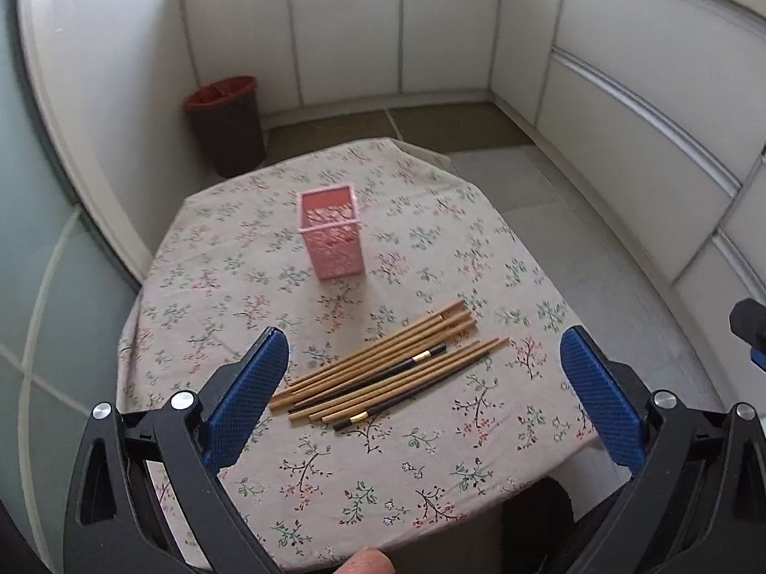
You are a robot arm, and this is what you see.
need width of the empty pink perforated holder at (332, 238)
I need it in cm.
6.5 cm
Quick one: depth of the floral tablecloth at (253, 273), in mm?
436 mm
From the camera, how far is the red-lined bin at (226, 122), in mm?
845 mm
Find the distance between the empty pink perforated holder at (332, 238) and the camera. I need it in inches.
14.3 in
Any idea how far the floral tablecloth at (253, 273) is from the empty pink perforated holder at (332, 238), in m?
0.170 m
